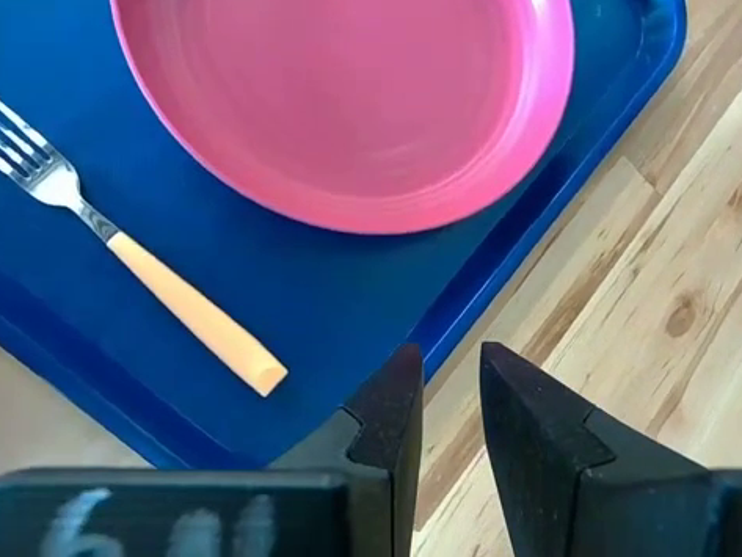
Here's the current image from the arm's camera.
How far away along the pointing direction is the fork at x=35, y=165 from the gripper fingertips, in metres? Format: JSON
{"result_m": 0.158}
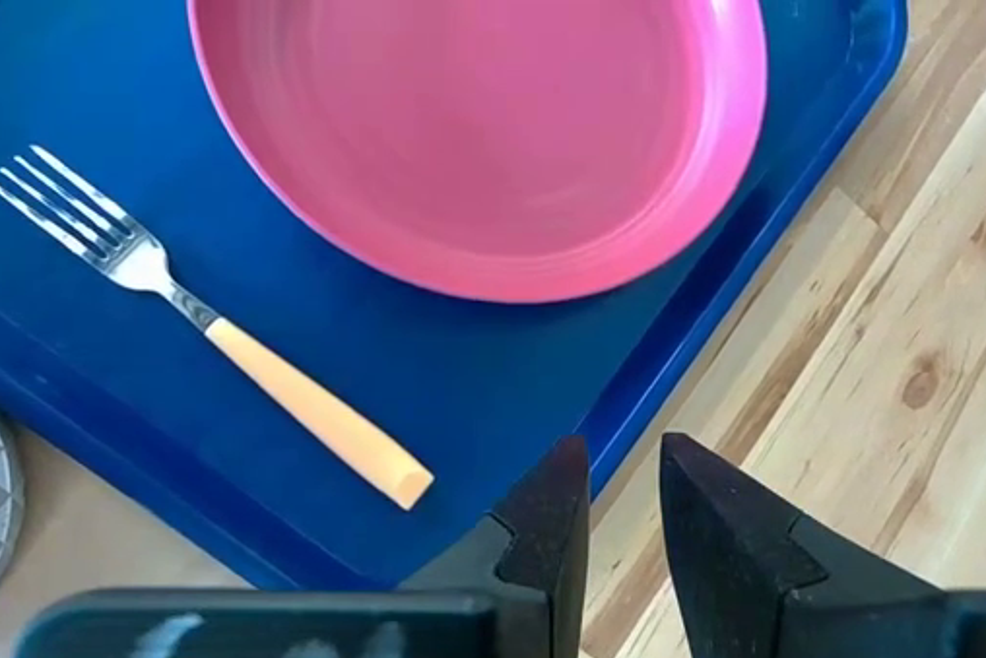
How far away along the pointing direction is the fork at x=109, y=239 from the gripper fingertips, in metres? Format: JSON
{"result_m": 0.158}
